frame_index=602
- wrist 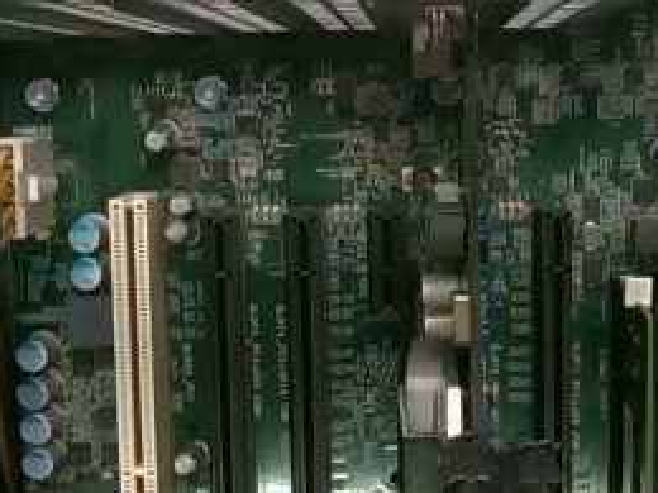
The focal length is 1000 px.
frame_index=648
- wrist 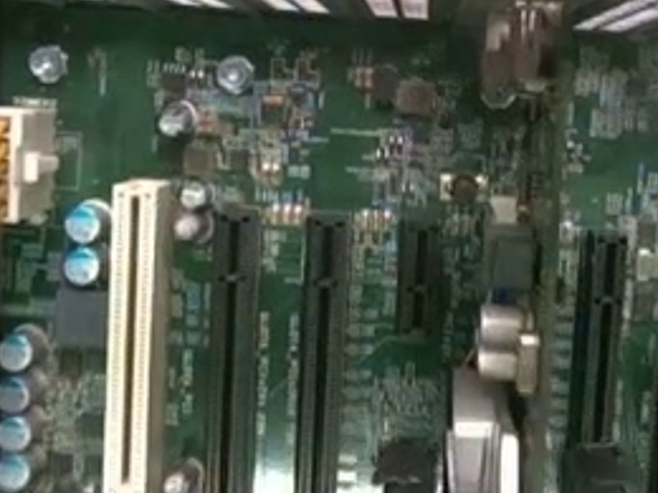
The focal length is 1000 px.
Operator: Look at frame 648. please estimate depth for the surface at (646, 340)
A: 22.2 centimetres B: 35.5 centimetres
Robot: A
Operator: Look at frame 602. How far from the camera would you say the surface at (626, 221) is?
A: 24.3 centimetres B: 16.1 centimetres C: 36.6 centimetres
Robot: A
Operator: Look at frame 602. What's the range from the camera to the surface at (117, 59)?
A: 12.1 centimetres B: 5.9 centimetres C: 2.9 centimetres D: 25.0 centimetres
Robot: D
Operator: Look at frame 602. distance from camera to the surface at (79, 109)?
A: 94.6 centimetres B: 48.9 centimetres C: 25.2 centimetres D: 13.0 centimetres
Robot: C
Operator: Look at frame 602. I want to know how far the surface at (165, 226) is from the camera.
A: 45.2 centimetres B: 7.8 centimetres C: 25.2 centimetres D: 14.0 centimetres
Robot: C
